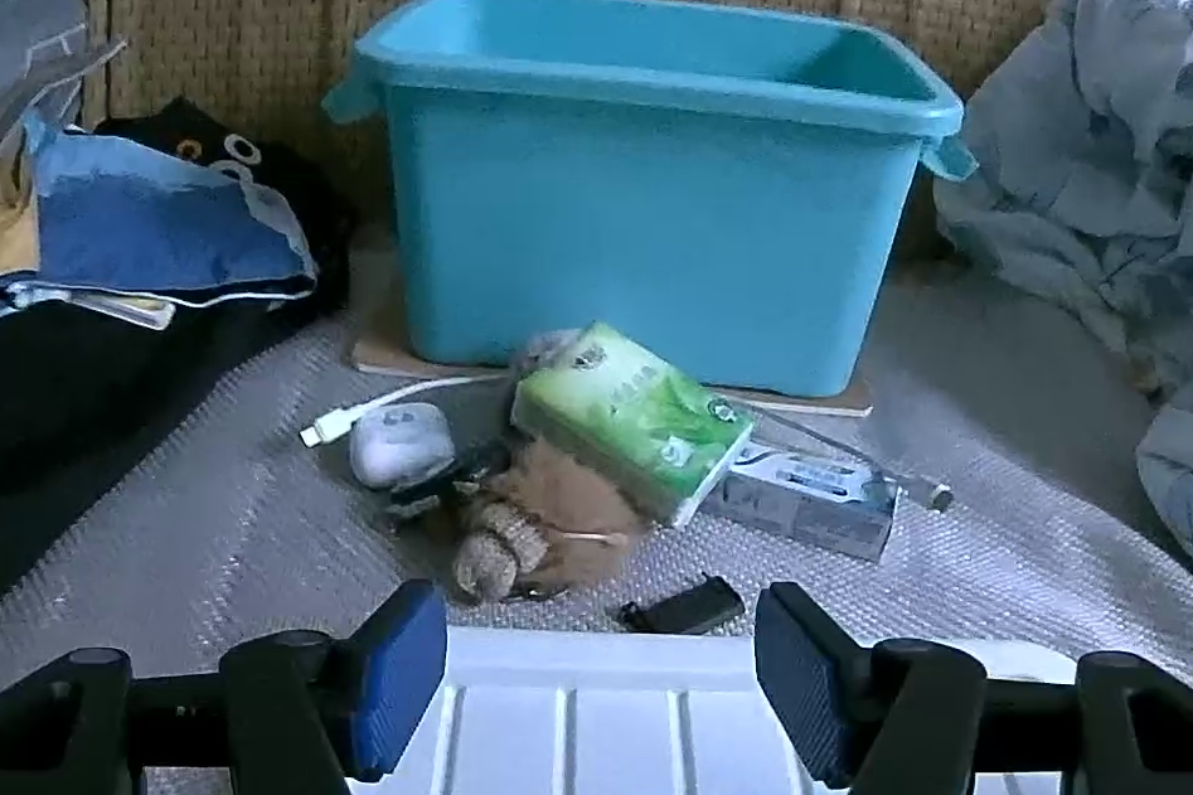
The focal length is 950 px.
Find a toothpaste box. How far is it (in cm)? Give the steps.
Position in the image: (805, 504)
Opposite edges: (791, 538), (815, 457)
Size in the image = √((815 − 791)² + (538 − 457)²) = 84 px
Actual size ≈ 3.3 cm
Distance from the camera = focal length × actual size / size in the image = 950 × 3.3 / 84 = 37.3 cm
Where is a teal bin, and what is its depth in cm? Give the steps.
Position in the image: (648, 184)
Opposite edges: (391, 163), (901, 215)
Size in the image = √((901 − 391)² + (215 − 163)²) = 513 px
Actual size ≈ 22.3 cm
Distance from the camera = focal length × actual size / size in the image = 950 × 22.3 / 513 = 41.3 cm
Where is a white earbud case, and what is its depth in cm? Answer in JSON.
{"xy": [399, 440], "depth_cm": 36.8}
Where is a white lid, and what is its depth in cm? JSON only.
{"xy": [597, 750], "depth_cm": 25.1}
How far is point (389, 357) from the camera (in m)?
0.45
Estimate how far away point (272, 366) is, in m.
0.45
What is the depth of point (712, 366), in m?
0.44
